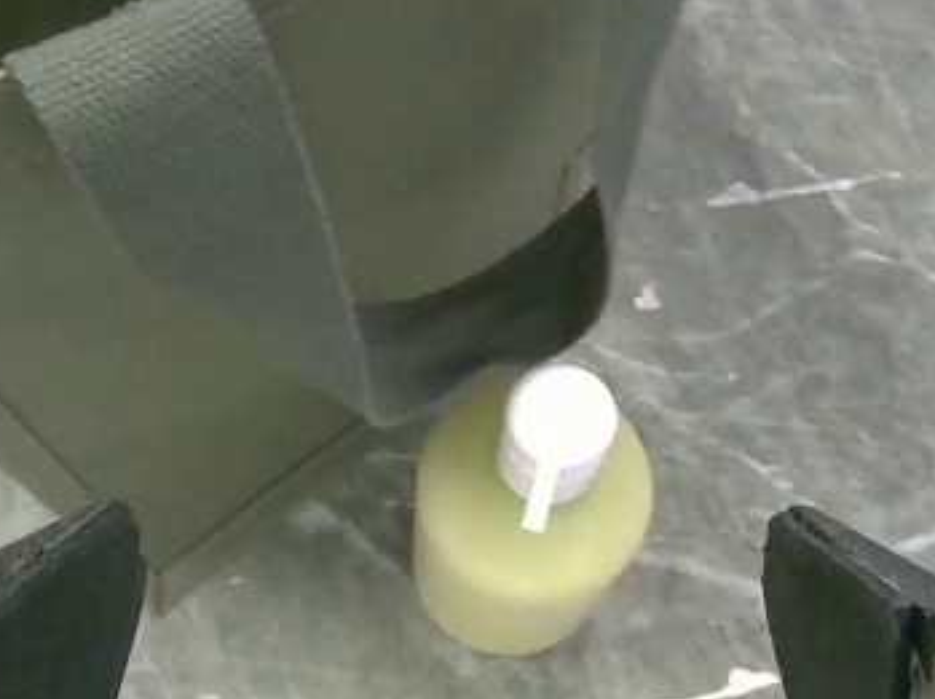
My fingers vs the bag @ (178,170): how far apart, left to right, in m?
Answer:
left: 0.053 m
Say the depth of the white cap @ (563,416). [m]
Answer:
0.288 m
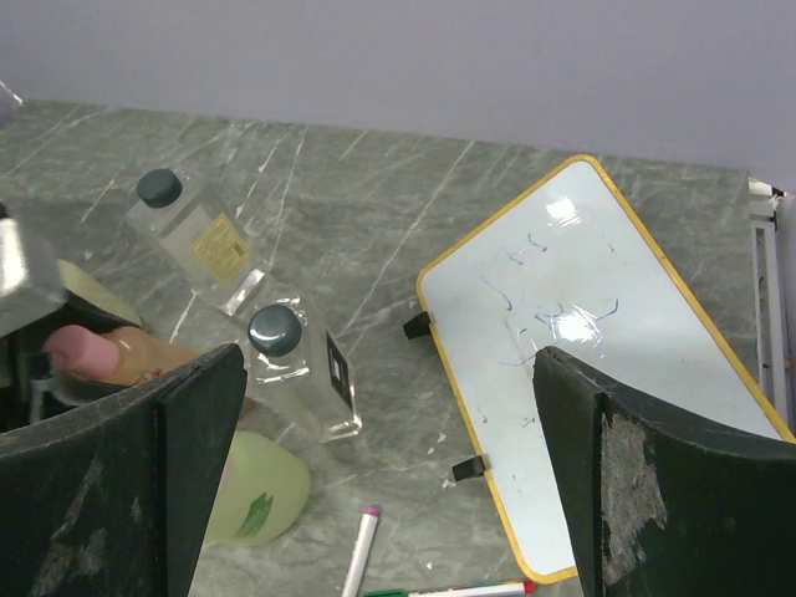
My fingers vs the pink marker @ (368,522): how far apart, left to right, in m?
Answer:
left: 0.031 m
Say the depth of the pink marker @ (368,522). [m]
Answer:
0.423 m
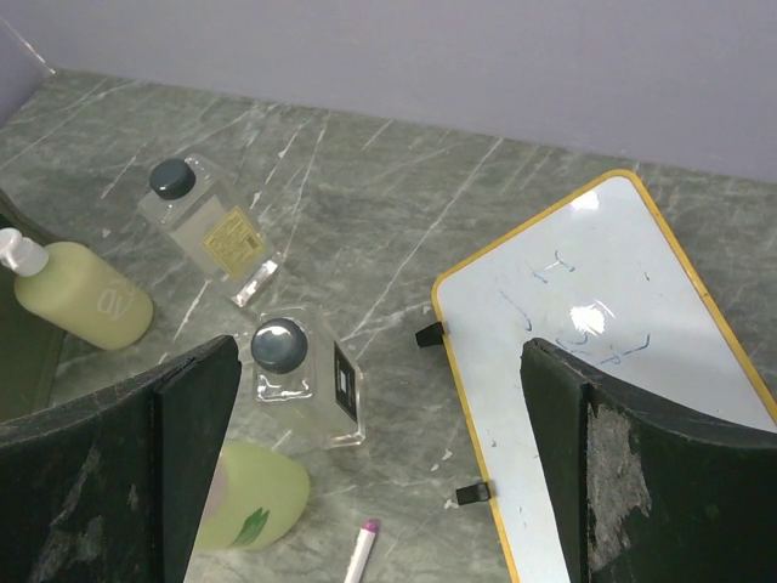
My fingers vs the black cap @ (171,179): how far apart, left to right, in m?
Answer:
left: 0.185 m
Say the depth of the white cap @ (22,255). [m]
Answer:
0.409 m
